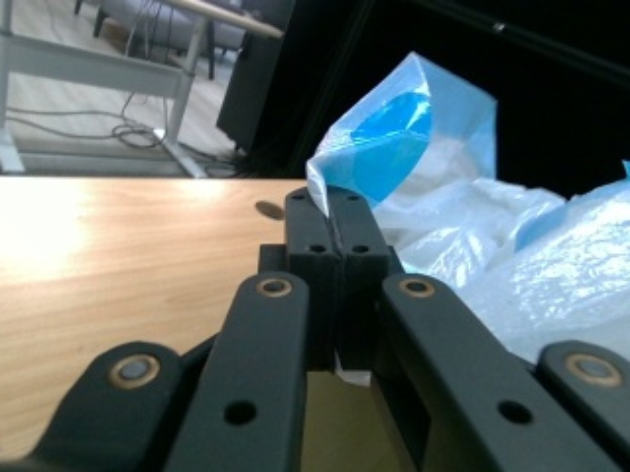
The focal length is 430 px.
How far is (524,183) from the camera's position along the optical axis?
1.27 metres

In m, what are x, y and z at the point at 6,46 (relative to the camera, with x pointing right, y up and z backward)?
(-1.092, 0.674, -1.442)

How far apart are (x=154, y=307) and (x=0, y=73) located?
1646 millimetres

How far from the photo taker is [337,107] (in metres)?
1.68

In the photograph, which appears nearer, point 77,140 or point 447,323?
point 447,323

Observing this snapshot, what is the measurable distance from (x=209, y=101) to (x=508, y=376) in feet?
10.77

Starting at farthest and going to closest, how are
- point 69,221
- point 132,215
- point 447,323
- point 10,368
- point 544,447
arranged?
point 132,215 > point 69,221 > point 10,368 > point 447,323 > point 544,447

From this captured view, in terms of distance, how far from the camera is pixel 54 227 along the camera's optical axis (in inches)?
15.06

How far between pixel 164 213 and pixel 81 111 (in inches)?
78.05

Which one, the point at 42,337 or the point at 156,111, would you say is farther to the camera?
the point at 156,111

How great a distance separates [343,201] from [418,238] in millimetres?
53

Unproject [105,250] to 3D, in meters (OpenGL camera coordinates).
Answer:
(-0.195, -0.014, -0.385)

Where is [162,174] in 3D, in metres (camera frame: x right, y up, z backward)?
(-0.686, 0.279, -1.878)

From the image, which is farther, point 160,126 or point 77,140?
point 160,126

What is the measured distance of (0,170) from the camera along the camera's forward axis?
1.40 meters

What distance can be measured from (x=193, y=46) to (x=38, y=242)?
180.4 centimetres

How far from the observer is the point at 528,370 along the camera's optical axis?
0.06 meters

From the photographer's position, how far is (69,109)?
80.24 inches

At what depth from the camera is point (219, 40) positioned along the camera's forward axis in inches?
134.72

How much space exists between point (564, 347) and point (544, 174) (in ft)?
4.33

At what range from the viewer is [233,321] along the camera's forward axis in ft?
0.22

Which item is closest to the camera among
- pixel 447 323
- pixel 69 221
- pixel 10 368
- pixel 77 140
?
pixel 447 323

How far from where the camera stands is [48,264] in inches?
13.45
